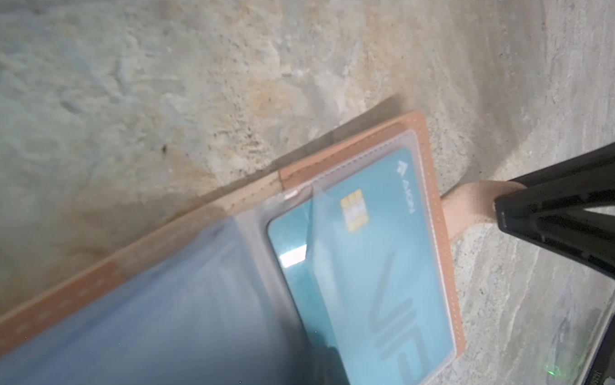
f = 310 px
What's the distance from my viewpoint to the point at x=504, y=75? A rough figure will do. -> approximately 15 cm
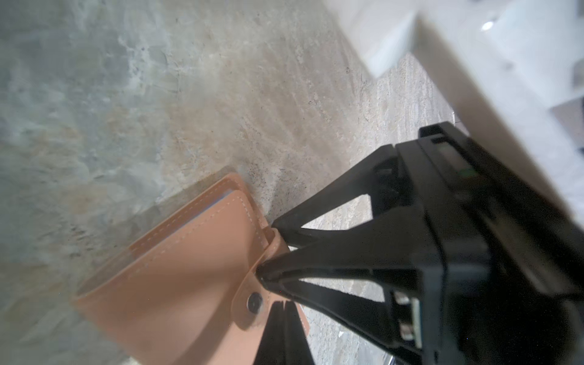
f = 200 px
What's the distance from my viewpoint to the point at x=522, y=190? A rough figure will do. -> approximately 6 cm
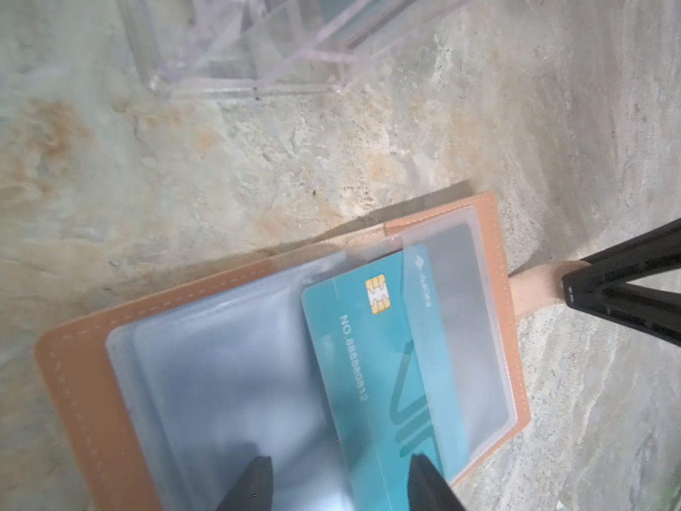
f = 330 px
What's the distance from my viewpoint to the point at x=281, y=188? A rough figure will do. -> approximately 11 cm
